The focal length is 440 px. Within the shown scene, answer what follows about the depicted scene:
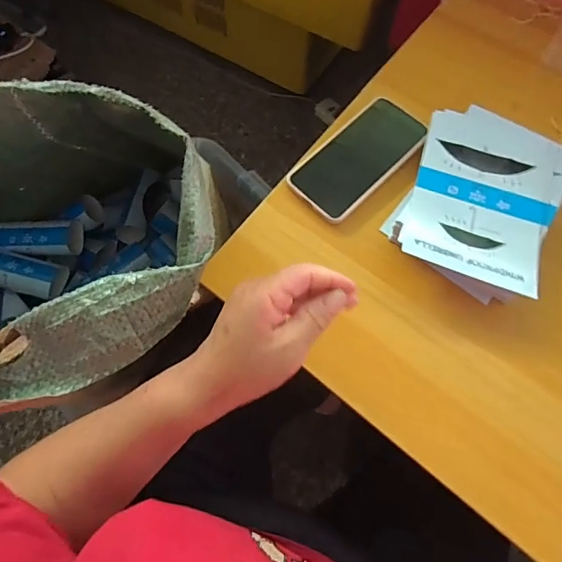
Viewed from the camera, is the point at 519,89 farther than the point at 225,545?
Yes

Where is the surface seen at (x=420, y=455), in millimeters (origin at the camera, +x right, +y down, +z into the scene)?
(116, 142, 407)

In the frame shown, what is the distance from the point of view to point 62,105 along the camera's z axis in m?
0.361

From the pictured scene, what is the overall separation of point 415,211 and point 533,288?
0.119m

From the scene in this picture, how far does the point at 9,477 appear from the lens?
29.2cm

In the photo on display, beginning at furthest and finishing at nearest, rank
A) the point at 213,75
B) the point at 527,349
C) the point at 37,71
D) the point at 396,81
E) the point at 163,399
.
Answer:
the point at 213,75
the point at 37,71
the point at 396,81
the point at 527,349
the point at 163,399

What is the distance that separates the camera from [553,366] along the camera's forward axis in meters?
0.431

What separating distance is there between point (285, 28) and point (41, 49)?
0.654 m

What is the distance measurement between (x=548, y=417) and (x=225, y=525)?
30.2cm

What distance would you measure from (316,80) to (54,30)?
37.09 inches

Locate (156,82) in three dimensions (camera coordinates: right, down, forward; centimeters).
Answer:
(-38.4, -61.1, 122.7)

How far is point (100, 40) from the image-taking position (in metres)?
1.291

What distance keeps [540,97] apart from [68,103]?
52.7 cm

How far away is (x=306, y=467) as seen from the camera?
0.917 metres

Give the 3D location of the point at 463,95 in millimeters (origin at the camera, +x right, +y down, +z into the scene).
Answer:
(220, -228, 519)

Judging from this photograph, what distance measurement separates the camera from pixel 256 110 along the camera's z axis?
1.202 m

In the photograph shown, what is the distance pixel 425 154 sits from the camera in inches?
17.85

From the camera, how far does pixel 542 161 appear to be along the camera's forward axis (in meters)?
0.461

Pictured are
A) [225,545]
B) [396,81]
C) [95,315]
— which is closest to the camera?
[225,545]

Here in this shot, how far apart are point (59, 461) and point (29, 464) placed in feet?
0.073

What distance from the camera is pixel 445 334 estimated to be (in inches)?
16.98

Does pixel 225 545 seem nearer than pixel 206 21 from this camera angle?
Yes

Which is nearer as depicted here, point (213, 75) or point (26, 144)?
point (26, 144)
